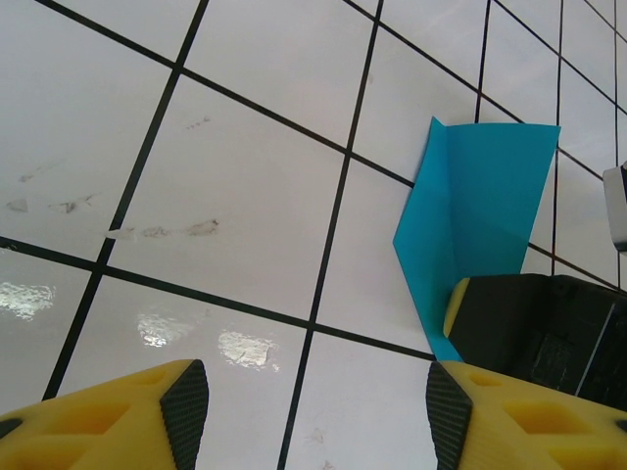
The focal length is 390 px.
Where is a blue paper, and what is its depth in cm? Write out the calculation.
Position in the image: (466, 220)
Endpoints: (431, 345), (495, 123)
Span in the image = sqrt((495 - 431)^2 + (345 - 123)^2) = 231 px
True span: about 15.4 cm
Depth = focal length * true span / span in the image = 390 * 15.4 / 231 = 26.0 cm
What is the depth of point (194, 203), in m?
0.18
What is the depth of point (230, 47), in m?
0.20
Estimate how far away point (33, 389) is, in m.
0.14
